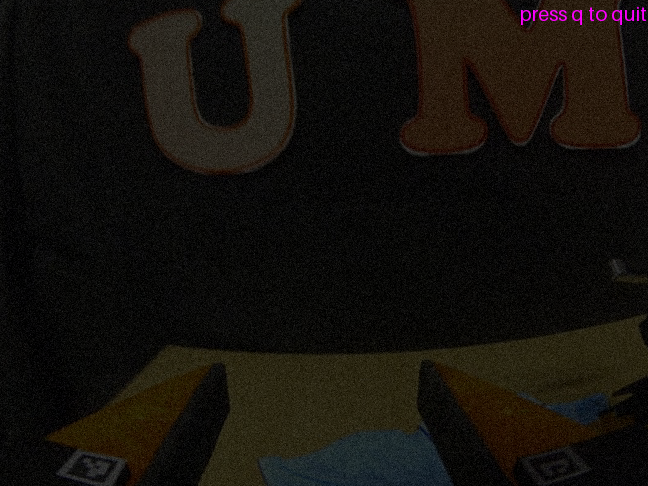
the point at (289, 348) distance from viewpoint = 28 inches
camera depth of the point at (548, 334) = 24 inches
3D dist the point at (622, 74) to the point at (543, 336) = 20 inches
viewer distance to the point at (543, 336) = 25 inches
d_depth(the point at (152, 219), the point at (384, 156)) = 6 inches
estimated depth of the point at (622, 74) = 15 inches
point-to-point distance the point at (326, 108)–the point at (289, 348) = 19 inches
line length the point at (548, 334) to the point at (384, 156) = 19 inches
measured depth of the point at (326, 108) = 20 inches
